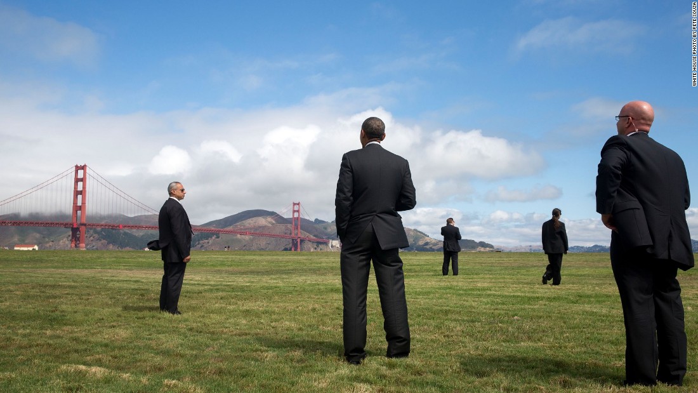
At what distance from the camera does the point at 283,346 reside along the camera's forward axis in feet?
22.8

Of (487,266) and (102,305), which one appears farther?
(487,266)

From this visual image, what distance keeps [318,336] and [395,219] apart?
7.42ft

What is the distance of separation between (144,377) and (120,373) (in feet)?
1.02

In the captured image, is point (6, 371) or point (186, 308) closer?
point (6, 371)

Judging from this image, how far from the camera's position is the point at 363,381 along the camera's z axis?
518cm

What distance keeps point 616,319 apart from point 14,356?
7.76 m

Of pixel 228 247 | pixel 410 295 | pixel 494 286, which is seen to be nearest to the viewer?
pixel 410 295

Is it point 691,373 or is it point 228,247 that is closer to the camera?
point 691,373

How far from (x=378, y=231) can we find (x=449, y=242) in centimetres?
1485

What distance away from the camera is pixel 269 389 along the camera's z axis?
4.88m

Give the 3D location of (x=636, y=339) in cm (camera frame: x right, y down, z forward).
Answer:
(227, 113, 490)

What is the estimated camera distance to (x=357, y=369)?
221 inches

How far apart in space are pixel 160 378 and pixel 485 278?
14.9 m

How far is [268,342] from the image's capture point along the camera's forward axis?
7207 millimetres

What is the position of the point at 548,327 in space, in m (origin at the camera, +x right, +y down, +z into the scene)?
(2.65, 1.74, 8.24)

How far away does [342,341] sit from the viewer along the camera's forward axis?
288 inches

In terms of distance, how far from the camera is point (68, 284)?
53.0 ft

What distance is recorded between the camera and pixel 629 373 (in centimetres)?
495

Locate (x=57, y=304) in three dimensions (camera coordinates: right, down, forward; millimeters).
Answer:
(-5240, 1939, 11156)

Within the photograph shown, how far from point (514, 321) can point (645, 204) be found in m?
4.34

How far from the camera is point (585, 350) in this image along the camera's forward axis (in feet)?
21.7

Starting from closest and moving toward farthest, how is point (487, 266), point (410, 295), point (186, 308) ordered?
point (186, 308) → point (410, 295) → point (487, 266)
